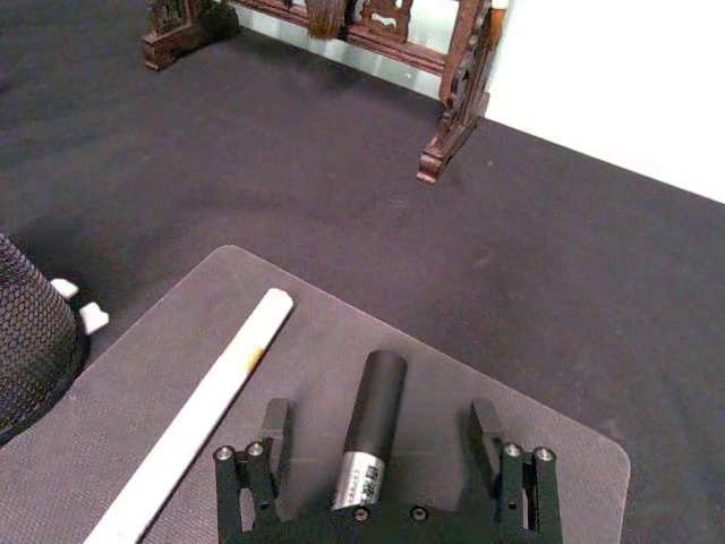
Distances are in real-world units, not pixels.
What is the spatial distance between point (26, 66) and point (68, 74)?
0.120 ft

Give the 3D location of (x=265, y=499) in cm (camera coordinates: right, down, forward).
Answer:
(-2.6, 6.3, 12.2)

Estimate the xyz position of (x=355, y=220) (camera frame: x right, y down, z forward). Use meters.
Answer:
(-0.003, -0.032, 0.273)

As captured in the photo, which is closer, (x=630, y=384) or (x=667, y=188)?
(x=630, y=384)

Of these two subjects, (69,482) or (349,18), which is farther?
(349,18)

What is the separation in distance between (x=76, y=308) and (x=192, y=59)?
0.260 meters

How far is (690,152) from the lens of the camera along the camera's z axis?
290 millimetres

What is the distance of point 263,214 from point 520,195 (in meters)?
0.168

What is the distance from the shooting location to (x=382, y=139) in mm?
327

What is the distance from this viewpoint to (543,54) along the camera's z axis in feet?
0.996

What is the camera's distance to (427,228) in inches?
10.70

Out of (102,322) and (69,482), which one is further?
(102,322)

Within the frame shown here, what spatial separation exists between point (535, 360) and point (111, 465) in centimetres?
19.3

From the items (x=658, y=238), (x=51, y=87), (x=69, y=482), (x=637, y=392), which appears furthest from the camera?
(x=51, y=87)

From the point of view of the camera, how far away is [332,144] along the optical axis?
0.320m

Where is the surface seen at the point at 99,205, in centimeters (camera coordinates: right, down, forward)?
(-15.8, -4.0, 26.9)

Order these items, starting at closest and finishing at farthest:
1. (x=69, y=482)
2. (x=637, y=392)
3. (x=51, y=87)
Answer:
(x=69, y=482), (x=637, y=392), (x=51, y=87)

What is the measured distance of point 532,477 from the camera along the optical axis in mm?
132

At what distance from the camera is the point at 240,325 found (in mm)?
219

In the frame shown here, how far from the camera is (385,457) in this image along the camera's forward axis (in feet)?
0.563

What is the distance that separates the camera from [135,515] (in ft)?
0.520

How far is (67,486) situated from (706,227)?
0.371m

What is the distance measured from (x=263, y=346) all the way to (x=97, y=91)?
0.276 meters
